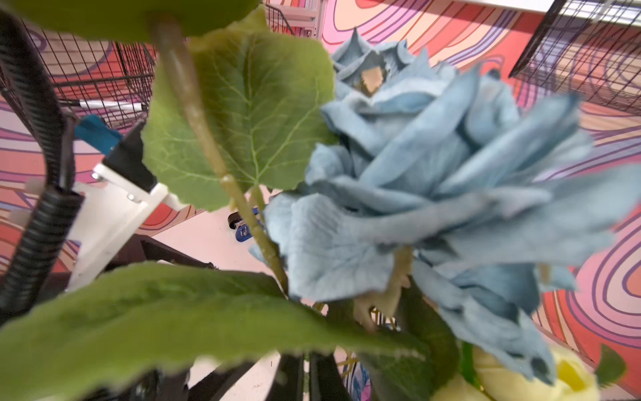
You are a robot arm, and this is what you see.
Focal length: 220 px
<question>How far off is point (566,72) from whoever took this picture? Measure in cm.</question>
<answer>About 33.7 centimetres</answer>
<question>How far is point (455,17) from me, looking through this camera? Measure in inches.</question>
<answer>About 15.7 inches</answer>
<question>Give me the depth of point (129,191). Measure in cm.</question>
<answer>About 11.9 centimetres</answer>
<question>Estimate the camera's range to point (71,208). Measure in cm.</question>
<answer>About 7.5 centimetres</answer>
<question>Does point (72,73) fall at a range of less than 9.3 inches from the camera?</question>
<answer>No</answer>
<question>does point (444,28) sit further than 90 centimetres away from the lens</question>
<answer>No</answer>
